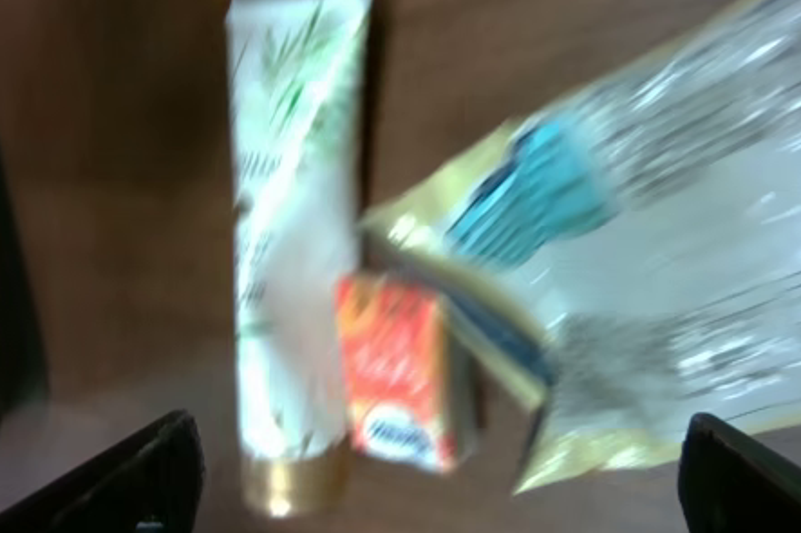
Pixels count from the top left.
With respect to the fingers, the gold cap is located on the left.
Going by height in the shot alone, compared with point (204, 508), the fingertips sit higher.
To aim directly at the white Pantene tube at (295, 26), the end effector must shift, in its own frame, up.
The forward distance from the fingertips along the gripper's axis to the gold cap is 0.096 m.
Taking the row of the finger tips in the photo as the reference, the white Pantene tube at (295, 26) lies above it.
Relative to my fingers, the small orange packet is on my left.
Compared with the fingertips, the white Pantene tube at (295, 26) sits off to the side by 0.053 m to the left.
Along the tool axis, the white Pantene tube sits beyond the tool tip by 0.155 m.
